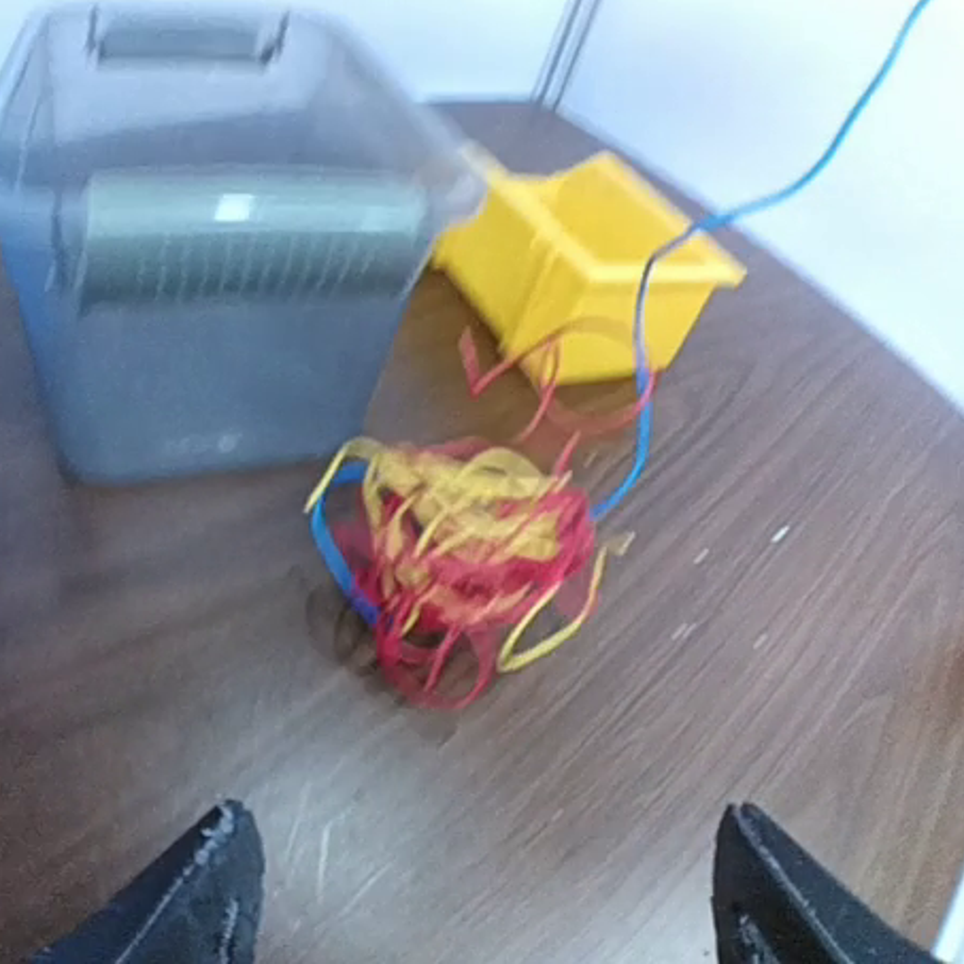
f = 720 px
Operator: The yellow plastic bin near column 554, row 252 stays where it is. Does the grey bin near column 213, row 196 need to be moved left or right to reach it?
Robot: right
Operator: Does a forward move of 6 centimetres leave the gripper's fingertips short of the grey bin near column 213, row 196? Write 1 for yes and 0 for no.
Robot: 1
Operator: To increase the distance from the yellow plastic bin near column 554, row 252, which vertical direction in the image should the gripper take?
Robot: down
Operator: If the robot picked up the yellow plastic bin near column 554, row 252 and set it down at the grey bin near column 213, row 196, would the object move farther from the camera or closer to the camera?
Robot: closer
